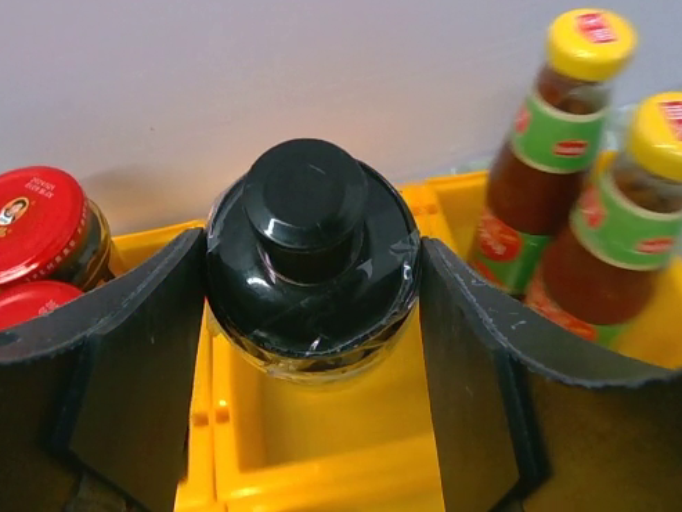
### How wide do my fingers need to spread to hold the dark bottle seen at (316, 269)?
5.4 centimeters

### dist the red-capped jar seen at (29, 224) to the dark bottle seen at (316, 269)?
18.5 centimeters

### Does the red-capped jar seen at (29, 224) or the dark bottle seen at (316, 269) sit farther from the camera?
the red-capped jar

